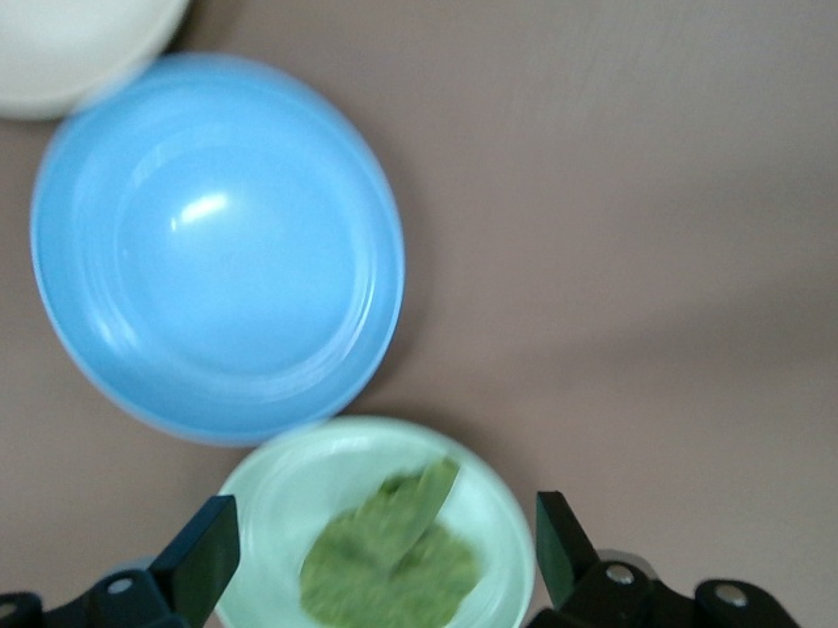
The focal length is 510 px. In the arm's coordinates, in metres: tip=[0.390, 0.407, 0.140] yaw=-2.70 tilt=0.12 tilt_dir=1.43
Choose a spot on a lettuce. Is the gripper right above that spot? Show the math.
Lettuce: pixel (393, 564)
Going straight down, the gripper lands at: (418, 363)
Offset right in the picture ~ -0.014 m
Offset up in the picture ~ -0.119 m
Picture right, in the arm's axes = (cos(yaw), sin(yaw)) = (cos(-2.70), sin(-2.70)) = (-0.904, -0.427)
Picture up, in the arm's axes = (-sin(yaw), cos(yaw)) = (0.427, -0.904)
Move = offset right * picture right + offset up * picture up = -0.014 * (-0.904, -0.427) + (-0.119) * (0.427, -0.904) = (-0.038, 0.114) m
Goal = tip + move = (0.390, 0.407) + (-0.038, 0.114) = (0.352, 0.521) m
Distance to move = sqrt((-0.038)**2 + 0.114**2) = 0.120 m
Lined up (within 0.02 m)? 0.120 >= 0.02, so no
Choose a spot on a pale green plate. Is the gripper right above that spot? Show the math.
Pale green plate: pixel (282, 503)
Going straight down, the gripper lands at: (418, 363)
Offset right in the picture ~ -0.083 m
Offset up in the picture ~ -0.084 m
Picture right, in the arm's axes = (cos(yaw), sin(yaw)) = (cos(-2.70), sin(-2.70)) = (-0.904, -0.427)
Picture up, in the arm's axes = (-sin(yaw), cos(yaw)) = (0.427, -0.904)
Move = offset right * picture right + offset up * picture up = -0.083 * (-0.904, -0.427) + (-0.084) * (0.427, -0.904) = (0.039, 0.111) m
Goal = tip + move = (0.390, 0.407) + (0.039, 0.111) = (0.429, 0.518) m
Distance to move = sqrt(0.039**2 + 0.111**2) = 0.118 m
Lined up (within 0.02 m)? 0.118 >= 0.02, so no
